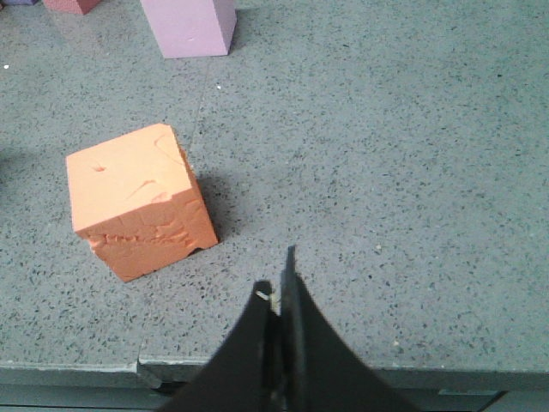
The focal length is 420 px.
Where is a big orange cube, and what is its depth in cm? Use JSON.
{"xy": [140, 212], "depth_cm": 22.3}
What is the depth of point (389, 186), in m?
0.279
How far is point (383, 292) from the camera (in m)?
0.237
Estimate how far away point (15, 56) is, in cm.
44.5
